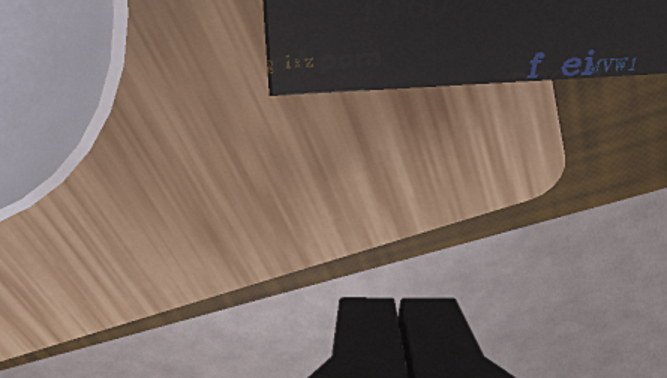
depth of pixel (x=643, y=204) Around 1405 mm
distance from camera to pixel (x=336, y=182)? Around 252 mm
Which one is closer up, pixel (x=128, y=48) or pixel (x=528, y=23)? Pixel (x=528, y=23)
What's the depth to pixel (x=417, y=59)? Around 164 mm
